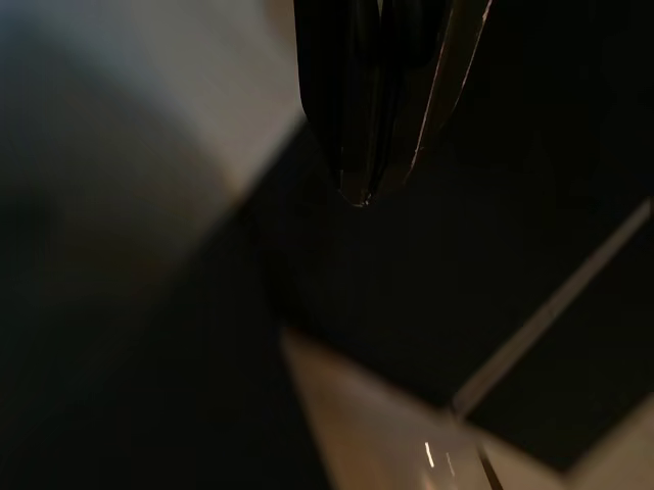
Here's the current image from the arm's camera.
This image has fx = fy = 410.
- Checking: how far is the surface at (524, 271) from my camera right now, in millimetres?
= 806
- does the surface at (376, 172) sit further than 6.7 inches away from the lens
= No
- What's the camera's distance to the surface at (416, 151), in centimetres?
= 8.2
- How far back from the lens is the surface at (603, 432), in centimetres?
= 86.8
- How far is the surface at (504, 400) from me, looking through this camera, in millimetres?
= 844
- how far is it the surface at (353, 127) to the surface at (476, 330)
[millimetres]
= 822
